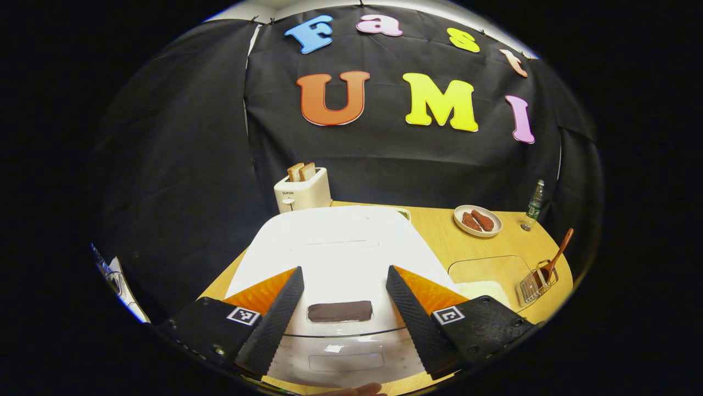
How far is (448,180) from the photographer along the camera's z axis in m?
0.68

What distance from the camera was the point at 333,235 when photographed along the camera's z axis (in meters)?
0.23

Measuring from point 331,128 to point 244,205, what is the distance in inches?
22.07

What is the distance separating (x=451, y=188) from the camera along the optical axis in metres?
0.69

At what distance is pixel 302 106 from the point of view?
634 millimetres

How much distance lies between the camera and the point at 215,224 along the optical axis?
0.59m

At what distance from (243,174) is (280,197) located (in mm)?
381

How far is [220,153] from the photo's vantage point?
21.89 inches

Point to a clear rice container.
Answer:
(486, 273)

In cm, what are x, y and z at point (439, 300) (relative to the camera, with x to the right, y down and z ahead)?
(5.6, 7.1, 8.4)

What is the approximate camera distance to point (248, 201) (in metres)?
0.73

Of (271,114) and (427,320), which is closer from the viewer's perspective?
(427,320)

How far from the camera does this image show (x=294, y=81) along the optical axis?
0.58 m

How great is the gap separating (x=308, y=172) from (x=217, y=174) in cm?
43.2

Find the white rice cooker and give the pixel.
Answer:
[335, 247]

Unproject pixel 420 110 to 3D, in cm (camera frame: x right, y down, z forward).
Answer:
(28.2, -41.9, 58.2)

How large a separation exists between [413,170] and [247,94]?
880 millimetres

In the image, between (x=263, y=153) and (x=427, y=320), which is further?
(x=263, y=153)
